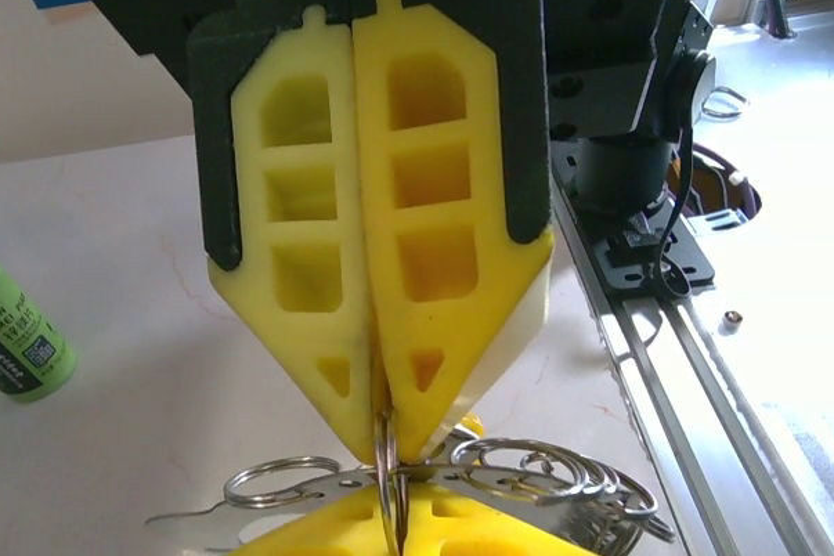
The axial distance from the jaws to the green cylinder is 217mm.
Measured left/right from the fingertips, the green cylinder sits 241mm left.
